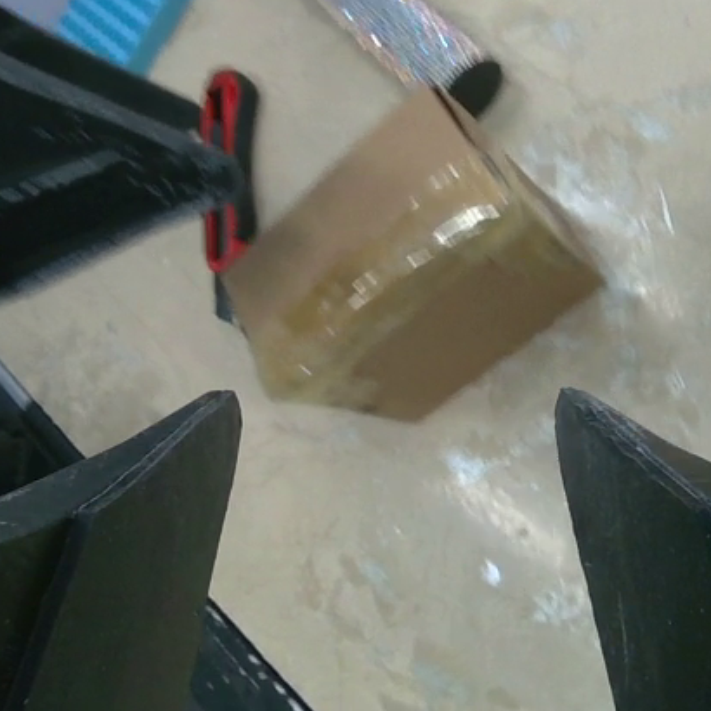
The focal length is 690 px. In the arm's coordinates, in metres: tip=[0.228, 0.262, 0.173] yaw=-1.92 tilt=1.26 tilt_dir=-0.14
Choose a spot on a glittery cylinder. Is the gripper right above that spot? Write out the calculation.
Glittery cylinder: pixel (427, 52)
Where the gripper would land: (612, 473)
Offset right in the picture: about -0.053 m
Offset up in the picture: about 0.197 m
Picture right, in the arm's axes = (cos(yaw), sin(yaw)) = (cos(-1.92), sin(-1.92)) = (-0.342, -0.940)
Picture up, in the arm's axes = (-sin(yaw), cos(yaw)) = (0.940, -0.342)
Move = offset right * picture right + offset up * picture up = -0.053 * (-0.342, -0.940) + 0.197 * (0.940, -0.342) = (0.203, -0.018) m
Goal = tip + move = (0.228, 0.262) + (0.203, -0.018) = (0.431, 0.244) m
Distance to move = sqrt(0.203^2 + (-0.018)^2) = 0.204 m
Lined up (within 0.02 m)? 0.204 >= 0.02, so no
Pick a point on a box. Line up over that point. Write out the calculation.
Box: pixel (423, 260)
Where the gripper would land: (612, 473)
Offset right in the picture: about -0.024 m
Offset up in the picture: about 0.060 m
Picture right, in the arm's axes = (cos(yaw), sin(yaw)) = (cos(-1.92), sin(-1.92)) = (-0.342, -0.940)
Picture up, in the arm's axes = (-sin(yaw), cos(yaw)) = (0.940, -0.342)
Move = offset right * picture right + offset up * picture up = -0.024 * (-0.342, -0.940) + 0.060 * (0.940, -0.342) = (0.065, 0.002) m
Goal = tip + move = (0.228, 0.262) + (0.065, 0.002) = (0.293, 0.264) m
Distance to move = sqrt(0.065^2 + 0.002^2) = 0.065 m
Already lined up (within 0.02 m)? 0.065 >= 0.02, so no
